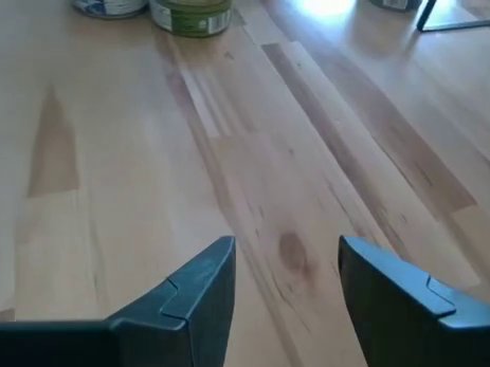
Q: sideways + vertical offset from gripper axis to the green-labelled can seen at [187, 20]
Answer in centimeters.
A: It's 8.0 centimeters to the left and 9.4 centimeters up.
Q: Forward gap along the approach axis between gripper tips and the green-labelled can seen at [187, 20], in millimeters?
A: 266 millimeters more.
